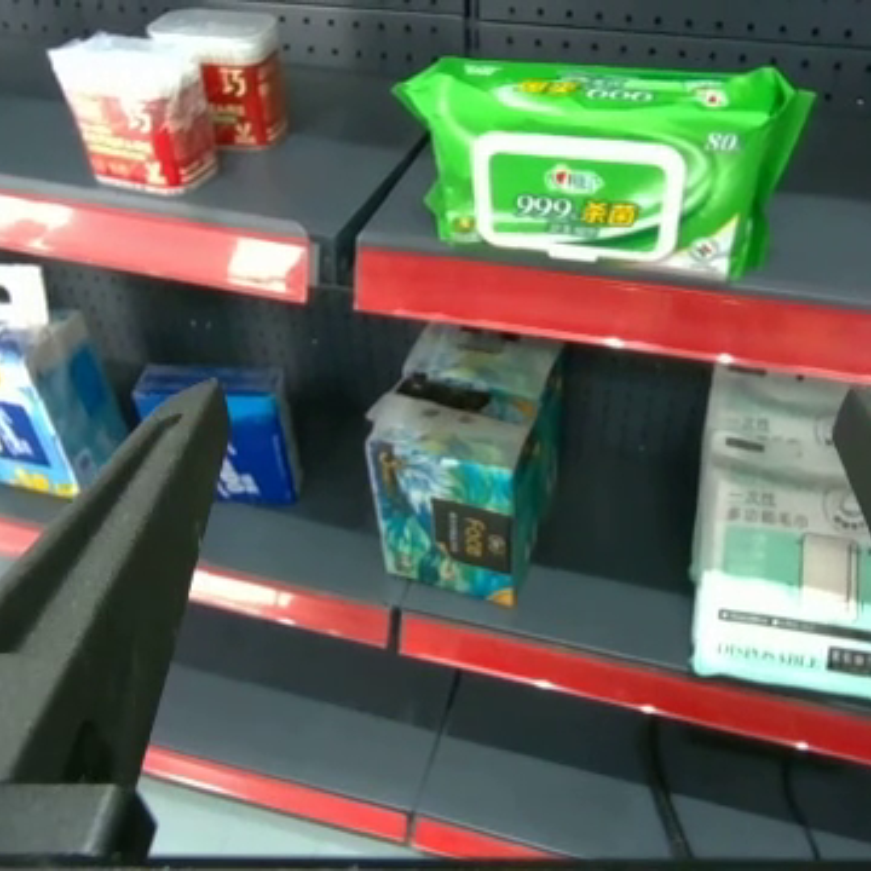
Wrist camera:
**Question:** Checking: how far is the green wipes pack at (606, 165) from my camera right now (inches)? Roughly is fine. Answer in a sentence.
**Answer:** From the lens, the green wipes pack at (606, 165) is about 17in away.

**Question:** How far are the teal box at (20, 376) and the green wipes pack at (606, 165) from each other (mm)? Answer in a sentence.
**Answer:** The vector from the teal box at (20, 376) to the green wipes pack at (606, 165) has a length of 591mm.

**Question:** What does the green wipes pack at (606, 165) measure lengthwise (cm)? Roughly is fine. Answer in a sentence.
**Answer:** The longest visible dimension of the green wipes pack at (606, 165) is 19cm.

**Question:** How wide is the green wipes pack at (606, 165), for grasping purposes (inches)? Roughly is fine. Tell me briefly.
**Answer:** The green wipes pack at (606, 165) measures 4in across.

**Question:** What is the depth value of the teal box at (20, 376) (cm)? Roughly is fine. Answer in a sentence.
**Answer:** The camera sees the teal box at (20, 376) at a depth of 74cm.

